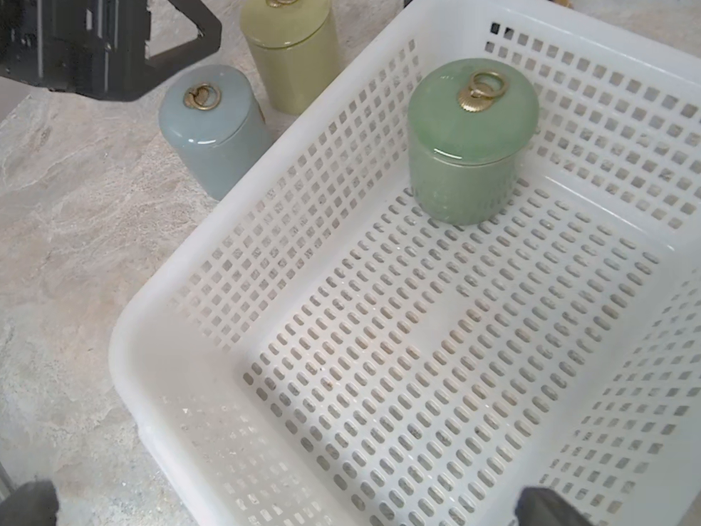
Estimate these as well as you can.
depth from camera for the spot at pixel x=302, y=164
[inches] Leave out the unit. 12.9
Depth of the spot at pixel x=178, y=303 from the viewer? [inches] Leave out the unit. 11.6
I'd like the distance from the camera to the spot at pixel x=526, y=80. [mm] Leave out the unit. 323
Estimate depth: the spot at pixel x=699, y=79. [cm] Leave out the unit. 29.7
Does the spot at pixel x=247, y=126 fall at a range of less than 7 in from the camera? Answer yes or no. no
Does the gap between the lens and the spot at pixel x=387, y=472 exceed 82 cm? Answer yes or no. no
